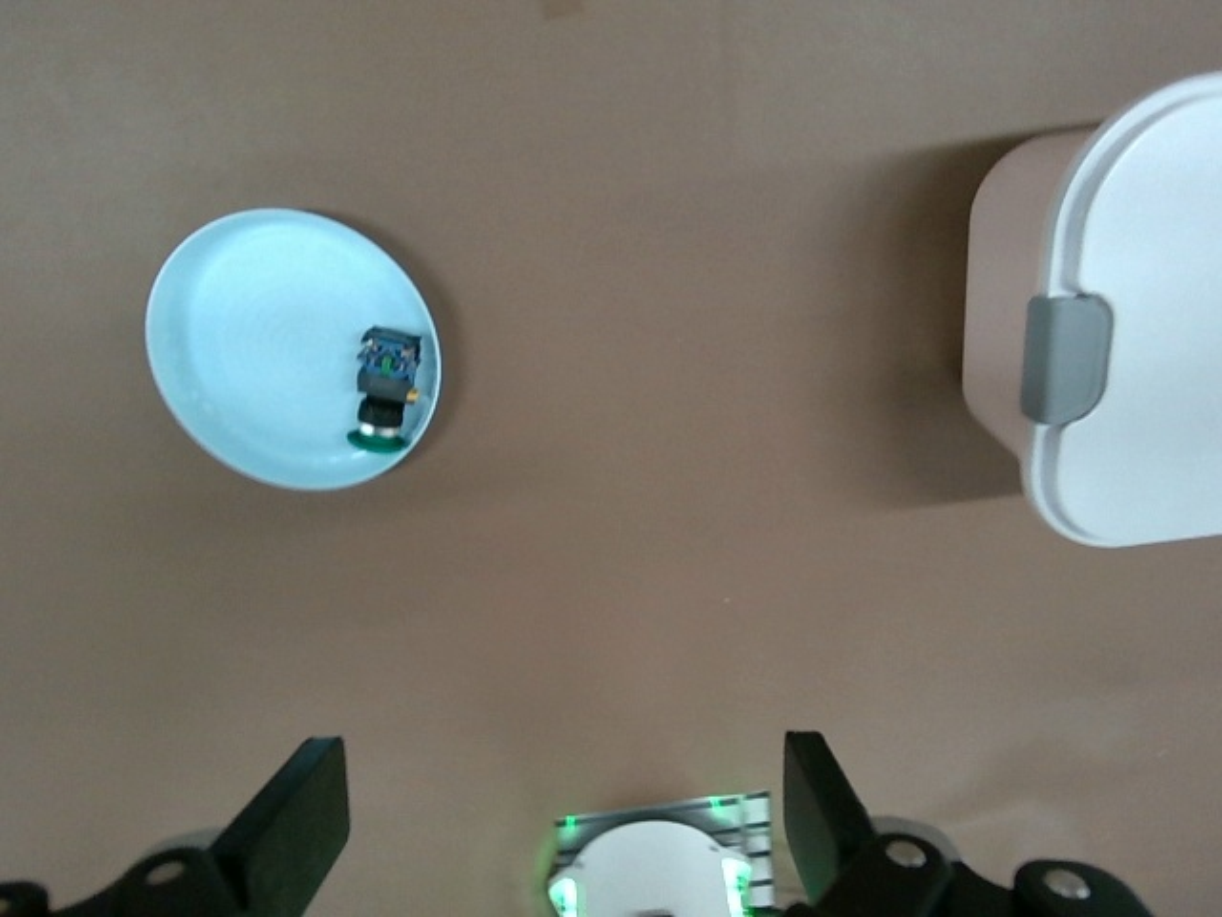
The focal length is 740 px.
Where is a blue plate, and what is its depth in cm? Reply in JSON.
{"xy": [251, 363], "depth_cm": 49.4}
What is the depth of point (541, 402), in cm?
51.7
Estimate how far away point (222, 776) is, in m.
0.635
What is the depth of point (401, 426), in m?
0.500
